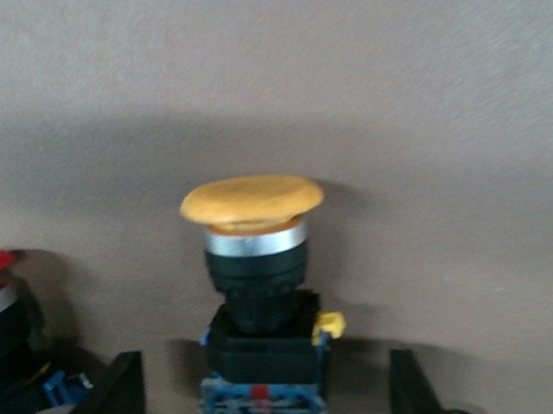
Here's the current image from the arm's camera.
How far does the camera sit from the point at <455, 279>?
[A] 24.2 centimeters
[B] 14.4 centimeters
[B] 14.4 centimeters
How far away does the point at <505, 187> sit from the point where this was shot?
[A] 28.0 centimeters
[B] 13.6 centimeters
[B] 13.6 centimeters
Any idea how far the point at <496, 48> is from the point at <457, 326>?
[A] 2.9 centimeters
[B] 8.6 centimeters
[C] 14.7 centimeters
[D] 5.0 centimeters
[B] 8.6 centimeters
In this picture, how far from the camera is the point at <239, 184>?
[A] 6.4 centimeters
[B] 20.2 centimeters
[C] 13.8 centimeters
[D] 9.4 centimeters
[C] 13.8 centimeters
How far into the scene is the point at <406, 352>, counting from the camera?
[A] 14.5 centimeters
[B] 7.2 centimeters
[A] 14.5 centimeters
